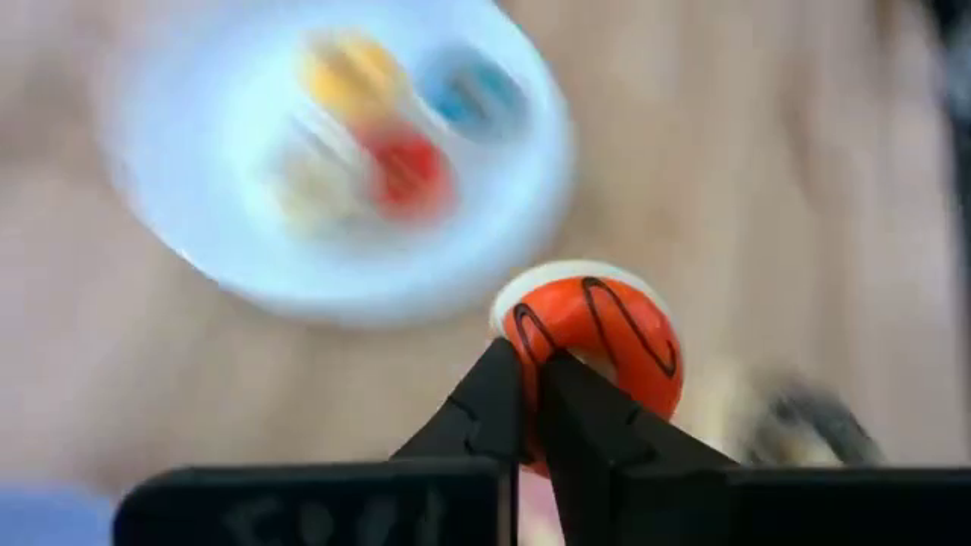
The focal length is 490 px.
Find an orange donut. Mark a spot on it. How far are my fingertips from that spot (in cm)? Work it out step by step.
Where the fingertips would meet: pixel (535, 364), depth ≈ 11.0 cm
Orange donut: pixel (574, 305), depth ≈ 9.9 cm
Ahead = object depth - fingertip depth = 9.9 - 11.0 = -1.1 cm
Right of the fingertips ≈ 0.7 cm
Down from the fingertips ≈ -1.4 cm
Total distance = √(ahead² + right² + down²) = √((-1.1)² + 0.7² + (-1.4)²) = 1.9 cm
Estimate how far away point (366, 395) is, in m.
0.209
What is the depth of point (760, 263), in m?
0.271
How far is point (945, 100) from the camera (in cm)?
34.9
